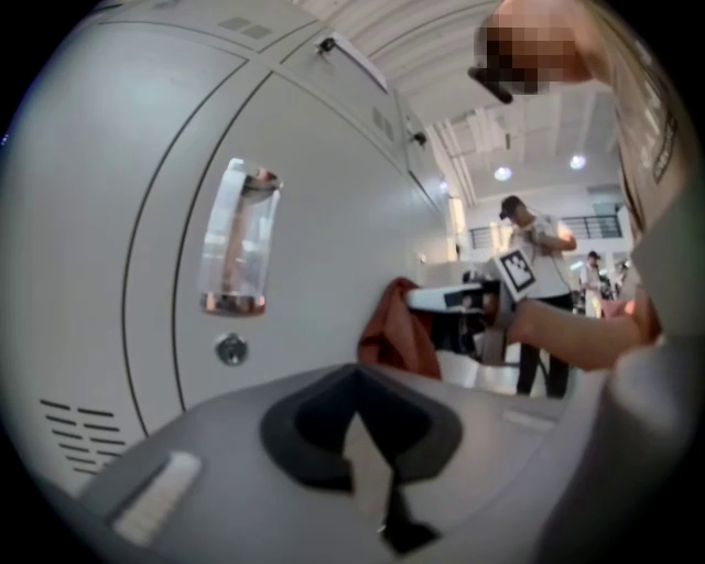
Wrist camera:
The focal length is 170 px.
Input: The point at 463,398 or the cloth at 398,331, which one's closer?
Output: The point at 463,398
Input: The keyhole at 230,349 or the point at 502,357, which one's closer?
Output: The keyhole at 230,349
Input: The point at 457,198 or the point at 328,305, which one's closer?
Output: The point at 328,305
Input: The point at 336,130 or the point at 458,218, which one's closer?
Output: The point at 336,130
Input: For this image, determine the depth of the point at 393,167. Answer in inches.
Output: Approx. 10.3 in
Input: What is the direct line distance between the keyhole at 230,349 and the point at 328,305, in inches?
Output: Approx. 3.4 in
Input: Please determine how far apart the cloth at 398,331 and the point at 458,218 are. Answer in inches.
Output: Approx. 264.3 in
